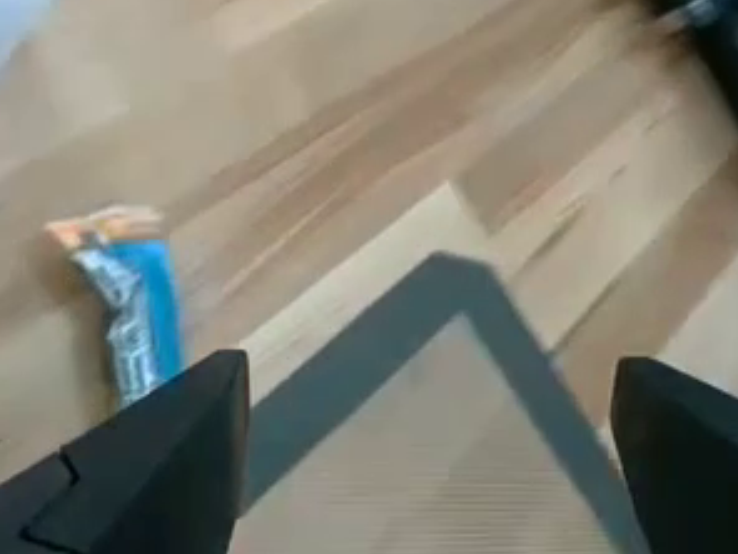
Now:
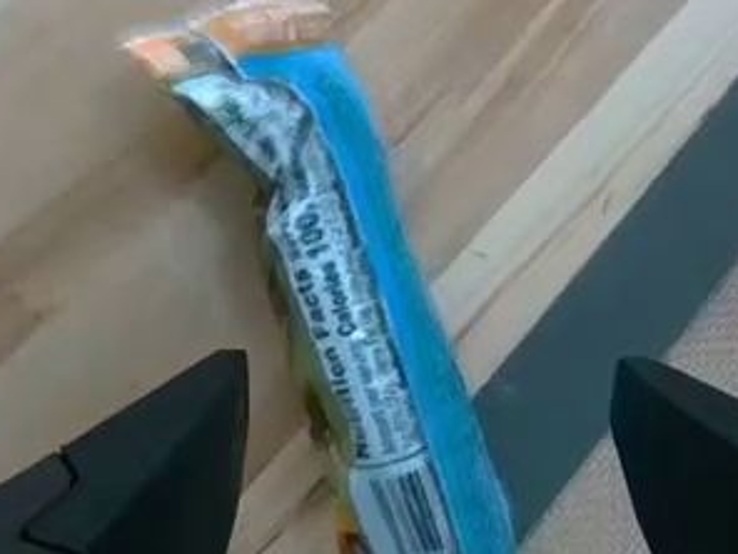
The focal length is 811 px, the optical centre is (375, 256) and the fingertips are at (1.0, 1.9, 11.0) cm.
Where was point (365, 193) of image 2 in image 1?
[163, 324]
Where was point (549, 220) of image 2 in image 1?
[270, 350]
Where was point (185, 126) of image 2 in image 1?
[72, 274]
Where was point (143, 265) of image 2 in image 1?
[32, 343]
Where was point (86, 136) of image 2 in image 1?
[13, 269]
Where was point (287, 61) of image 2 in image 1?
[134, 247]
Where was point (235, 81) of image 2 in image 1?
[104, 255]
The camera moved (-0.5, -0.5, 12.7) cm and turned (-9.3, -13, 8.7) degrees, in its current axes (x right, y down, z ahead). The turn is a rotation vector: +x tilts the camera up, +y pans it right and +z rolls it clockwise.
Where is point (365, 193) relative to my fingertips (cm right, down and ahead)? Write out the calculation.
Same point in image 1: (163, 324)
Lens distortion: small, but the point shifts too little to triangulate reliably
Estimated depth ≈ 12.2 cm
Right of the camera = (x - centre x) * depth / focal length = (365 - 375) * 12.2 / 811 = -0.2 cm
Down from the camera = (y - centre y) * depth / focal length = (193 - 256) * 12.2 / 811 = -0.9 cm
From the fingertips = (right, down, depth) - fingertips = (-0.2, -0.9, 12.2) - (1.0, 1.9, 11.0) = (-1.2, -2.8, 1.2) cm
If I closed now, would that point be between the fingertips? no
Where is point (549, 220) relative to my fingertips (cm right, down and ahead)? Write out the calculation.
Same point in image 1: (270, 350)
Lens distortion: small
Without the rotation = (270, 350) rotated by (9.3, 13, -8.7) degrees = (460, 218)
Shift in x = 460 - 549 = -89 px
Pixels from centre = 460 - 375 = 85 px
Depth = (focal length * move right - pixels from centre * move ahead) / shift = (811 * (-0.5) - 85 * 12.7) / (-89) = (-405.5 - 1079.5) / (-89) = -1485 / (-89) = 16.7 cm
Right of the camera = (x - centre x) * depth / focal length = (549 - 375) * 16.7 / 811 = 3.6 cm
Down from the camera = (y - centre y) * depth / focal length = (220 - 256) * 16.7 / 811 = -0.7 cm
From the fingertips = (right, down, depth) - fingertips = (3.6, -0.7, 16.7) - (1.0, 1.9, 11.0) = (2.6, -2.6, 5.7) cm
If I closed now, would that point be between the fingertips? no
